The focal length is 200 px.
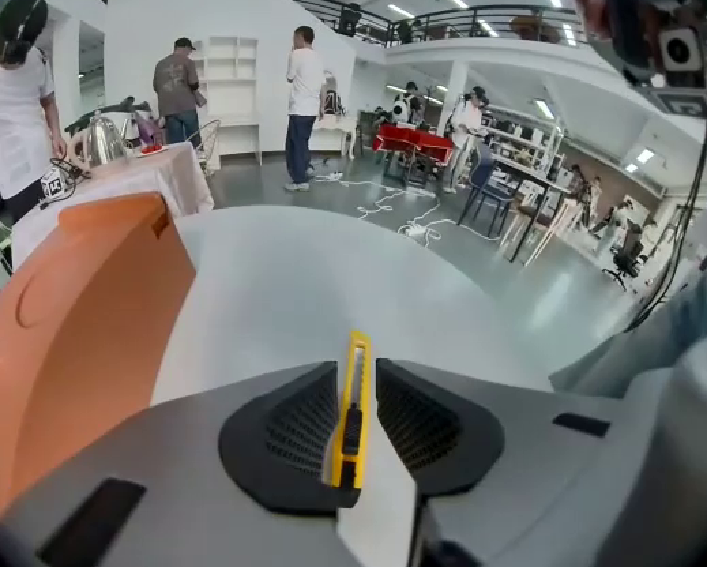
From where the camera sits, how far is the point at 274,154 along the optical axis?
2842 mm

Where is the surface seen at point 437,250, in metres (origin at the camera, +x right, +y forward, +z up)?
(0.622, 1.427, 0.241)

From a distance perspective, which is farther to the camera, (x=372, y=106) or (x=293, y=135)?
(x=372, y=106)

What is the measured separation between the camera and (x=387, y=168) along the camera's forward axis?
263.1cm

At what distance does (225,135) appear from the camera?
219.6 cm

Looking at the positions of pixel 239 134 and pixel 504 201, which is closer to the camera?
pixel 504 201

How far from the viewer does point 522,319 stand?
3.394 ft

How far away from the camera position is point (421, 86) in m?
4.286

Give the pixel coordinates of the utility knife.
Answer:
(349, 409)

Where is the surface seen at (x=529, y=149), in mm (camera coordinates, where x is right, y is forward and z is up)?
(2776, 2208, 2056)

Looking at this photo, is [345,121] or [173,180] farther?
[345,121]

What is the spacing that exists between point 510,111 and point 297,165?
361.2 centimetres

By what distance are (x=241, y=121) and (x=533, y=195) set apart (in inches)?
153.42

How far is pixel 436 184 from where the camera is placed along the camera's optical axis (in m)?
2.636

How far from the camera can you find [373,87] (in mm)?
4008

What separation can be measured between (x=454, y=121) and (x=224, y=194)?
2.828 metres

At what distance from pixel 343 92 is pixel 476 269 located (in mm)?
3656

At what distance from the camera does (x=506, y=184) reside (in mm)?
2481
